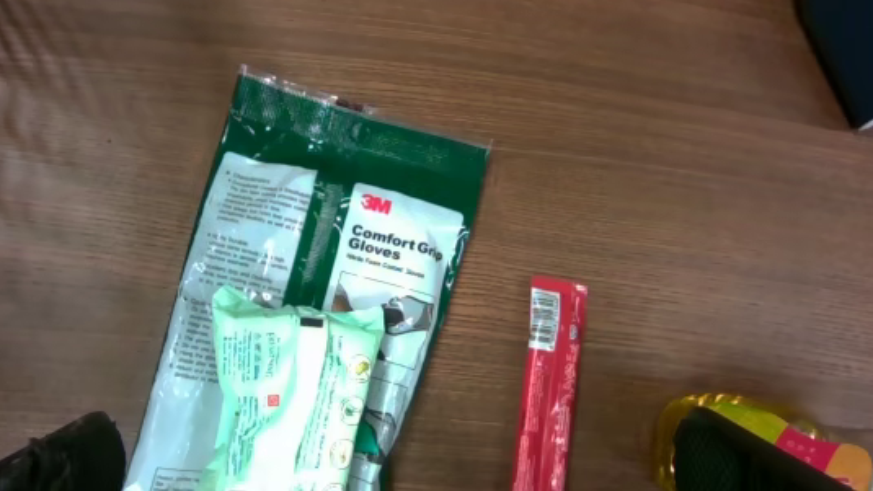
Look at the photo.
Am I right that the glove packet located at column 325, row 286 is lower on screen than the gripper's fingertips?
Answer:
no
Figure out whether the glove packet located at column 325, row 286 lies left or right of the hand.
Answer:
left
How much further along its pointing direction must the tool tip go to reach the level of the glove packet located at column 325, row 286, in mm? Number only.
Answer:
163
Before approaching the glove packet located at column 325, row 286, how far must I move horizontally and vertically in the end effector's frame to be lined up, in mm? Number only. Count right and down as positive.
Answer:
-37, 60
